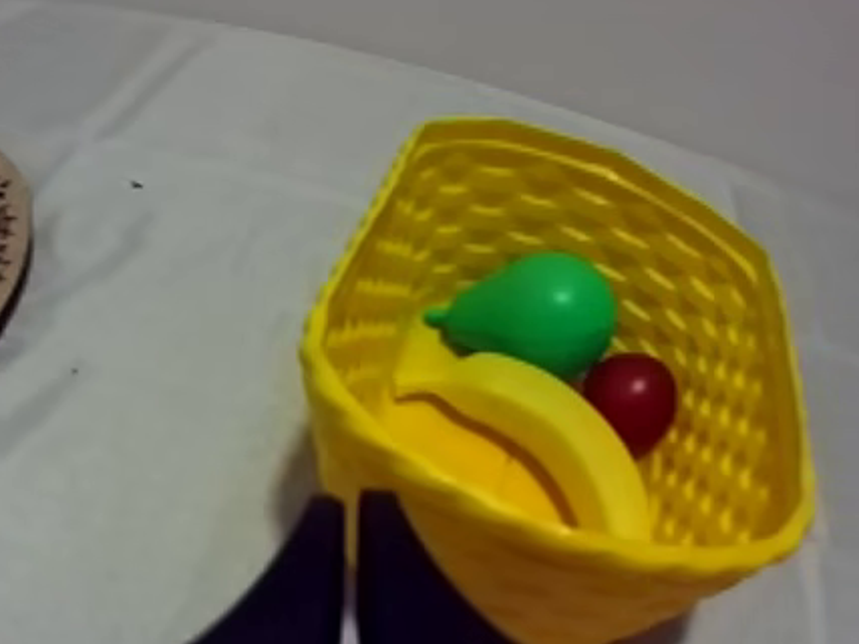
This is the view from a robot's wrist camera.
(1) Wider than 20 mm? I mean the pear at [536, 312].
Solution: Yes.
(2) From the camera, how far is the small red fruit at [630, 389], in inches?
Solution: 13.2 in.
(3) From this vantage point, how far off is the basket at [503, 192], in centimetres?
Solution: 36.3 cm.
